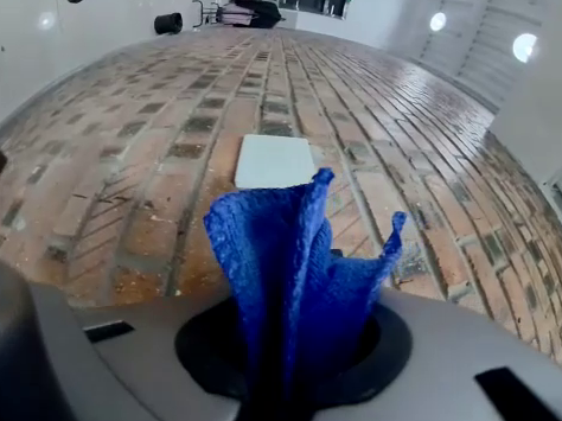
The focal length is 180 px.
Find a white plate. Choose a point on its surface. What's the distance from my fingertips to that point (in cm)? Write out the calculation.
Where the fingertips would meet: pixel (293, 272), depth ≈ 10.7 cm
White plate: pixel (275, 163), depth ≈ 20.4 cm
Forward = object depth - fingertip depth = 20.4 - 10.7 = 9.7 cm
Right of the fingertips ≈ -2.7 cm
Down from the fingertips ≈ -8.3 cm
Total distance = √(forward² + right² + down²) = √(9.7² + (-2.7)² + (-8.3)²) = 13.0 cm
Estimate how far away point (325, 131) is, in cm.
28.9
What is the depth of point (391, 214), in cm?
19.5
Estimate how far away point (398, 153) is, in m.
0.29
